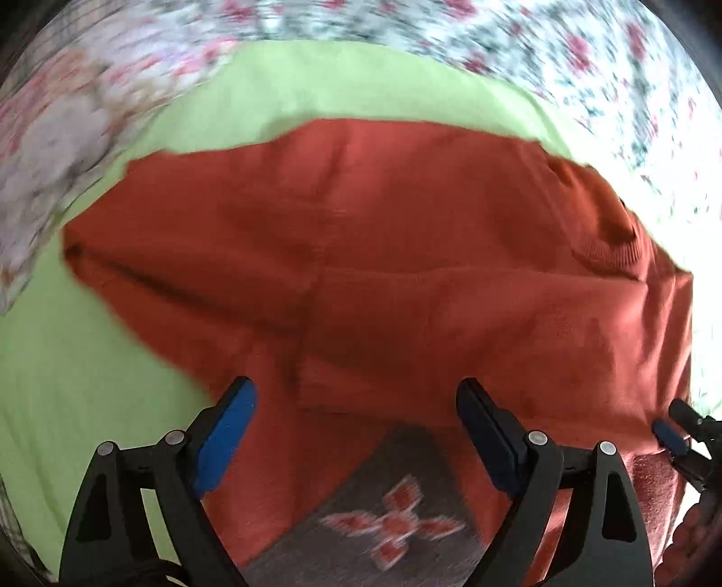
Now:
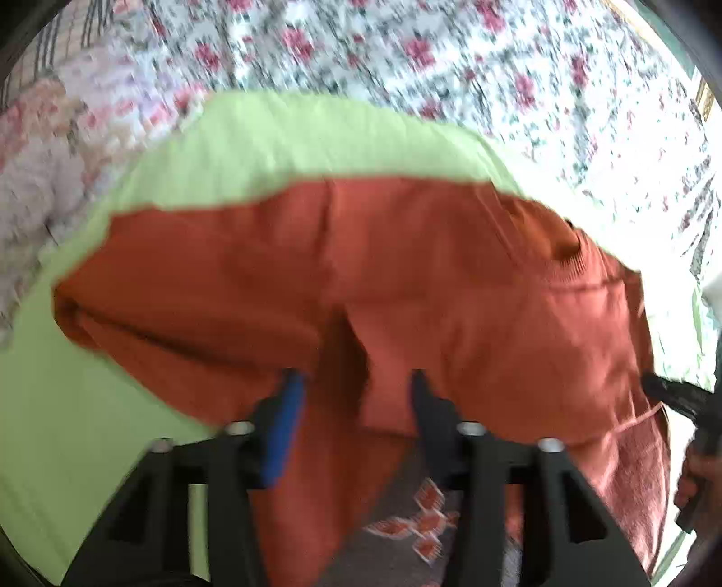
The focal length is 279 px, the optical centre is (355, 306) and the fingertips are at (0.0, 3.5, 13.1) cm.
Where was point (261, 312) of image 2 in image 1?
[250, 257]
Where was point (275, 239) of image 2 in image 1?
[280, 179]
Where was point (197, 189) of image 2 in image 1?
[214, 133]
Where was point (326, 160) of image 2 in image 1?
[353, 104]
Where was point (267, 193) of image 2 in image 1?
[282, 134]
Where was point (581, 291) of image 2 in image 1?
[629, 283]
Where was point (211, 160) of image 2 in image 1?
[231, 106]
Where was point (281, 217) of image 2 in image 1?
[290, 157]
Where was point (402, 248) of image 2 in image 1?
[425, 199]
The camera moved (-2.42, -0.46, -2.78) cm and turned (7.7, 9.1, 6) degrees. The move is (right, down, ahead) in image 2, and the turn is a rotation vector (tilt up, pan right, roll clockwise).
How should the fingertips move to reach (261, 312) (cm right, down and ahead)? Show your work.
In image 1: (250, 257)
Lens distortion: small
Corrected for the turn = (250, 257) rotated by (-7.7, -9.1, -6) degrees = (194, 307)
Disparity in x = 194 − 261 = -67 px
Pixels from centre = 194 − 355 = -161 px
Depth = (focal length × move right − pixels from centre × move ahead) / disparity = (279 × (-2.42) − (-161) × (-2.78)) / (-67) = (-675.18 − 447.58) / (-67) = -1122.76 / (-67) = 16.8 cm
Right of the camera ≈ -5.9 cm
Down from the camera ≈ 0.4 cm
Offset = (right, down, depth) − fingertips = (-5.9, 0.4, 16.8) − (0.0, 3.5, 13.1) = (-5.9, -3.1, 3.7) cm
If I closed now, would that point be between the fingertips? no
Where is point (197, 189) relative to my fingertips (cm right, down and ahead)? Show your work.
In image 1: (214, 133)
Lens distortion: too large to triangulate
Estimated depth ≈ 21.1 cm
Right of the camera ≈ -14.6 cm
Down from the camera ≈ -10.8 cm
Offset = (right, down, depth) − fingertips = (-14.6, -10.8, 21.1) − (0.0, 3.5, 13.1) = (-14.6, -14.3, 8.0) cm
If I closed now, would that point be between the fingertips? no
